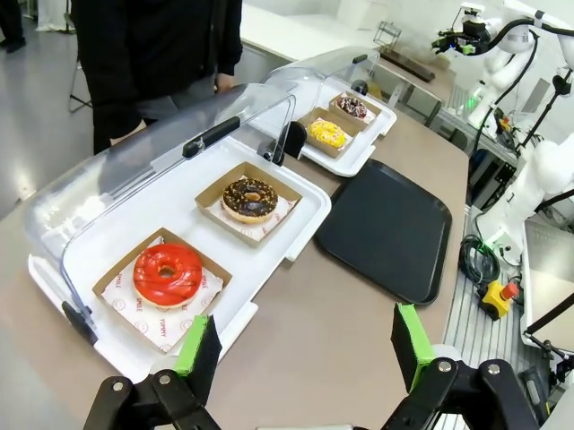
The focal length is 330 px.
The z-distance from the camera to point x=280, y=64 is 115.7 cm.
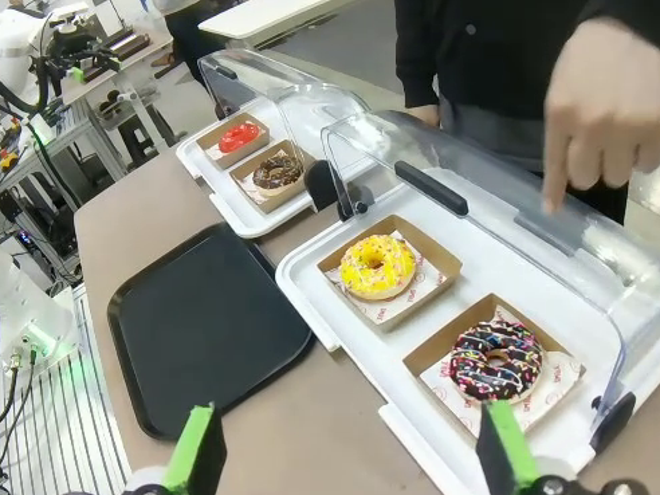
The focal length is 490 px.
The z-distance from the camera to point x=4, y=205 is 190.1 cm.
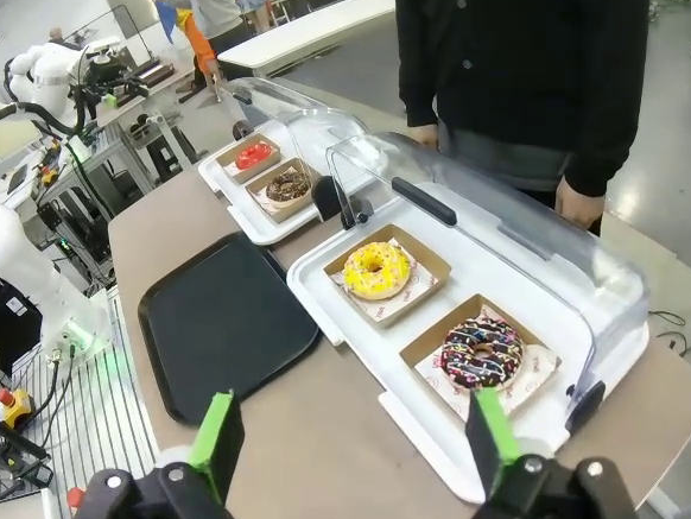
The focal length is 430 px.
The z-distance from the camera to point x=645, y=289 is 31.9 cm.
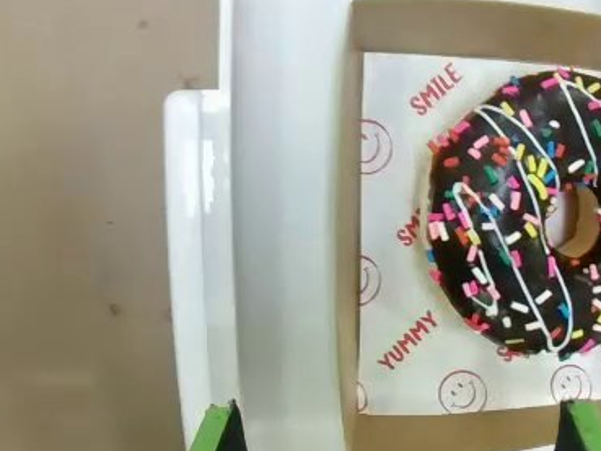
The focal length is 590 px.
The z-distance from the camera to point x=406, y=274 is 19.4 cm.
